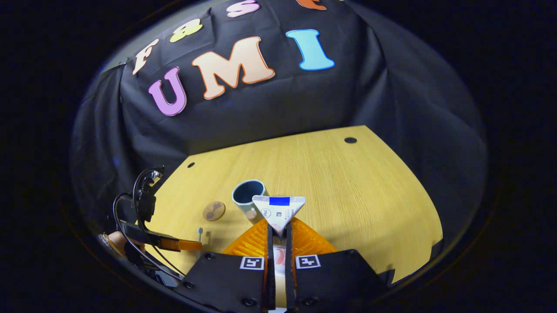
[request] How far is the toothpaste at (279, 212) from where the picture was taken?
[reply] It's about 11.9 centimeters away.
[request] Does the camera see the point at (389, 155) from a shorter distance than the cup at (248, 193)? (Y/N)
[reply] N
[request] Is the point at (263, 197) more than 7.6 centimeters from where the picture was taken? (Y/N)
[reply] Y
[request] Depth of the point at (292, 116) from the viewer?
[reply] Depth: 66.8 centimeters.
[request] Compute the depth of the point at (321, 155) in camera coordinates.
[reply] The camera is 48.9 centimeters from the point at (321, 155).
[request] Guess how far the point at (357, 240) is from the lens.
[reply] 20.6 centimeters, roughly.
